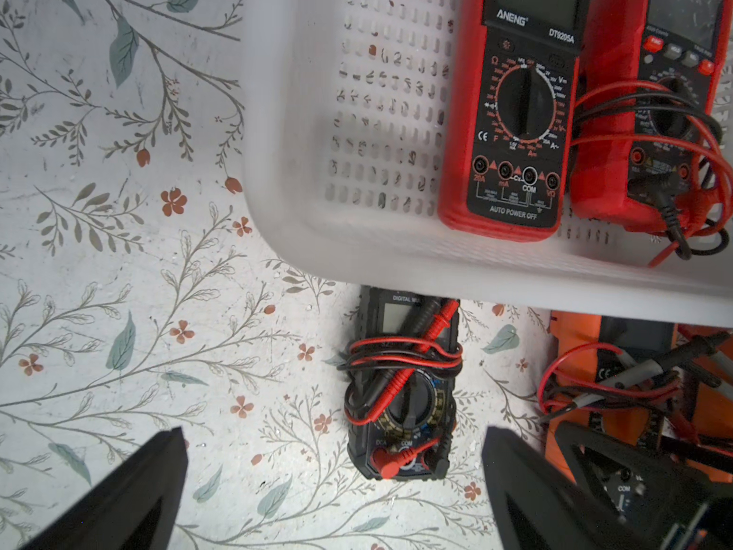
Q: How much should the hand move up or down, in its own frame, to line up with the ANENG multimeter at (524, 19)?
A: Up 5.1 inches.
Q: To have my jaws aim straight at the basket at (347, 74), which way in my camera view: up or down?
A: Up.
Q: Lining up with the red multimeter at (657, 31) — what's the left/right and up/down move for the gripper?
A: Right 8.5 inches, up 4.8 inches.
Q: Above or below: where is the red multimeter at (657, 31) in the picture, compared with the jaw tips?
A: Above.
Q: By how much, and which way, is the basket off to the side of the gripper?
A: Right 0.5 inches.
